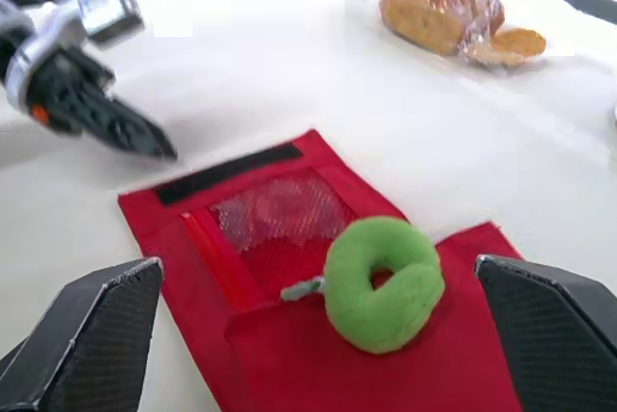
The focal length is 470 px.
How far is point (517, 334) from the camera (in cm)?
8.6
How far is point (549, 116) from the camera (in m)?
0.461
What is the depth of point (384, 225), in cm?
24.5
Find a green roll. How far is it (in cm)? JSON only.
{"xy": [383, 318], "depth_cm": 21.6}
